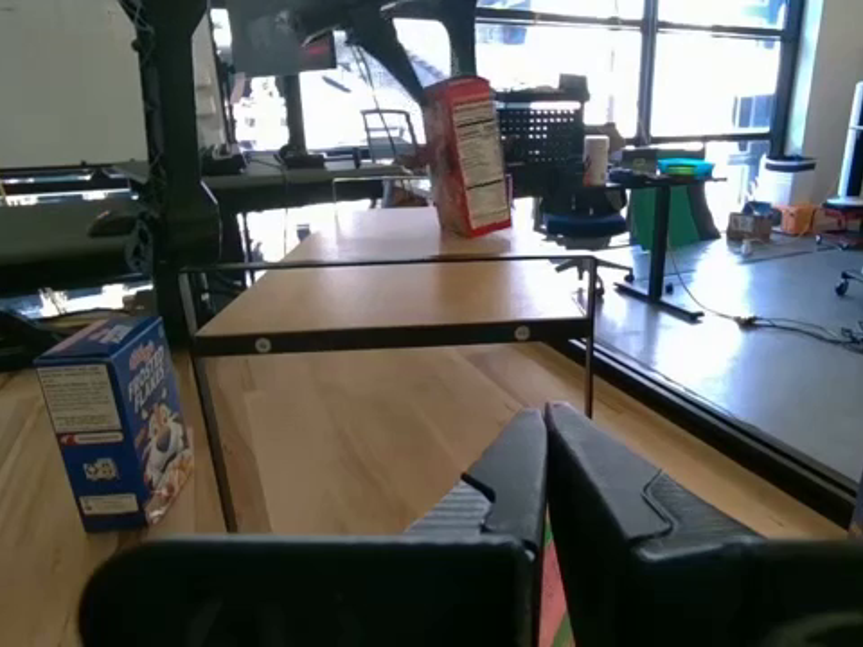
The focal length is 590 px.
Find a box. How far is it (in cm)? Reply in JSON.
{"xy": [108, 380], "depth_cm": 33.3}
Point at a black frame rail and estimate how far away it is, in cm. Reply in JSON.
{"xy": [543, 331], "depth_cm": 29.4}
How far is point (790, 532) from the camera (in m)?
0.356
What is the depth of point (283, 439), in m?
0.473
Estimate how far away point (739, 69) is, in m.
4.420
